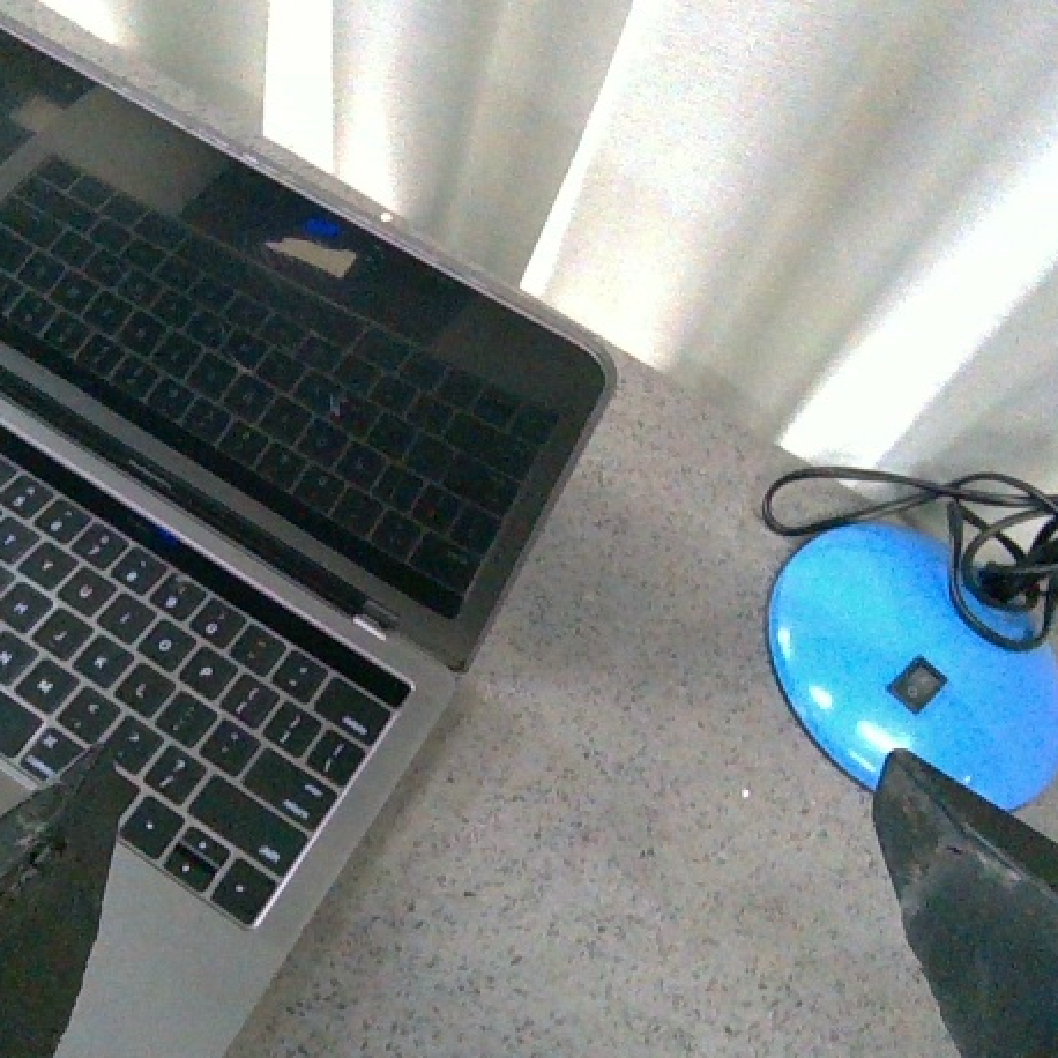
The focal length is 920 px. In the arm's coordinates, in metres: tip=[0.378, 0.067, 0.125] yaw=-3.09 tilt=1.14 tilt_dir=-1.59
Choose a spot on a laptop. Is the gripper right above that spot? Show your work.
Laptop: pixel (176, 472)
Where the gripper would land: (310, 1054)
Error right in the picture ≈ -0.067 m
Error up in the picture ≈ 0.185 m
Picture right, in the arm's axes = (cos(yaw), sin(yaw)) = (cos(-3.09), sin(-3.09)) = (-0.999, -0.052)
Picture up, in the arm's axes = (-sin(yaw), cos(yaw)) = (0.052, -0.999)
Move = error right × picture right + error up × picture up = -0.067 × (-0.999, -0.052) + 0.185 × (0.052, -0.999) = (0.077, -0.181) m
New position = tip + move = (0.378, 0.067) + (0.077, -0.181) = (0.455, -0.114) m
Length of the move = √(0.077² + (-0.181)²) = 0.197 m
Lined up (within 0.02 m)? 0.197 ≥ 0.02, so no
